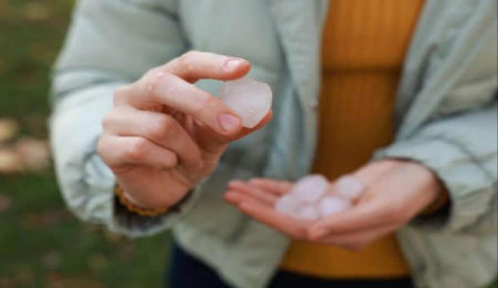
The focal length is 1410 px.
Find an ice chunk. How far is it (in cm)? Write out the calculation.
Location: (247, 99)
Opposite edges: (223, 82), (267, 113)
Size in pixels = √((267 − 223)² + (113 − 82)²) = 54 px
Real size ≈ 4.0 cm
Depth = focal length × real size ÷ size in pixels = 1410 × 4.0 ÷ 54 = 104.4 cm
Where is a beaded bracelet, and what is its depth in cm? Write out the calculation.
Location: (135, 207)
Opposite edges: (114, 192), (163, 213)
Size in pixels = √((163 − 114)² + (213 − 192)²) = 53 px
Real size ≈ 4.8 cm
Depth = focal length × real size ÷ size in pixels = 1410 × 4.8 ÷ 53 = 127.7 cm
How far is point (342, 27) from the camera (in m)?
1.307
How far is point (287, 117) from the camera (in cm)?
129.7
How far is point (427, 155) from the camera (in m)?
1.279
